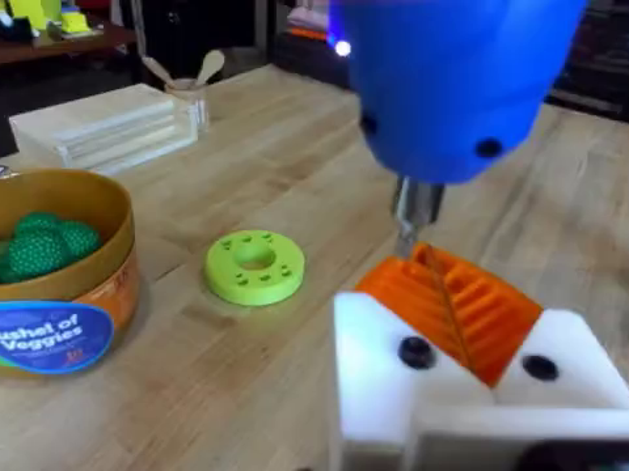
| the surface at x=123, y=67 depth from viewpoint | 120.9 inches |
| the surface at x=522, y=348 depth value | 4.7 inches |
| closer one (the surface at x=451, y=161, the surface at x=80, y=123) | the surface at x=451, y=161 |
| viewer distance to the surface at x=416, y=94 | 3.3 inches |
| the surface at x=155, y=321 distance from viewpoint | 15.1 inches |
